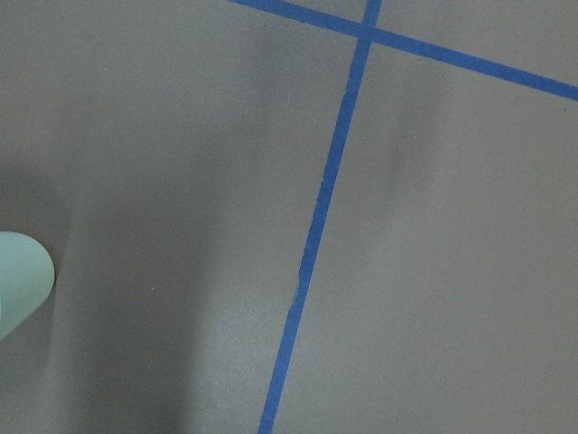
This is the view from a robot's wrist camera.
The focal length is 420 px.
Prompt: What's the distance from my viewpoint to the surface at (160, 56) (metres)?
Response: 0.290

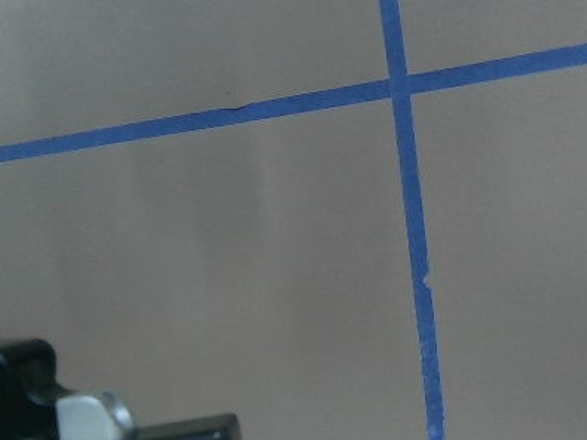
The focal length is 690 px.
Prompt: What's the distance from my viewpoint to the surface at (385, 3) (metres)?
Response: 0.354

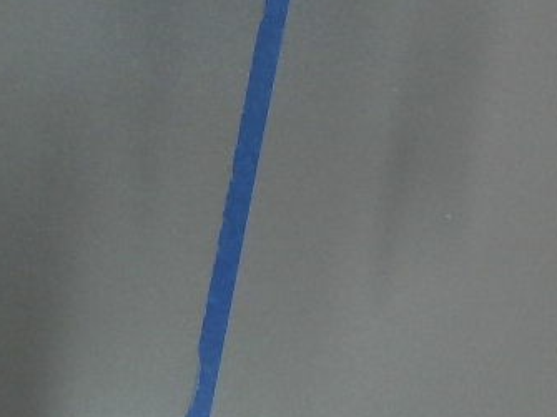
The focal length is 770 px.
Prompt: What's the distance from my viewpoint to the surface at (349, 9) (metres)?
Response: 0.317

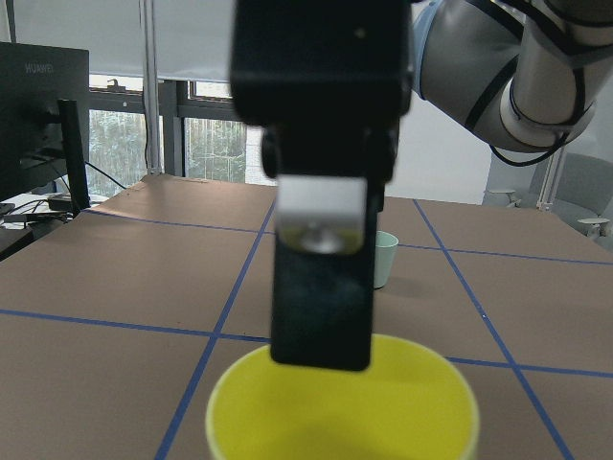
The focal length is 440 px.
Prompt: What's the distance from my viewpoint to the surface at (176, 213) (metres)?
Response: 1.033

